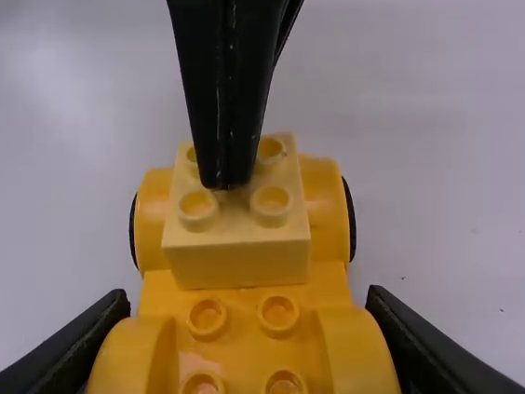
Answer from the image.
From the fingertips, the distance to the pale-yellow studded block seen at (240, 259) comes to 2 cm.
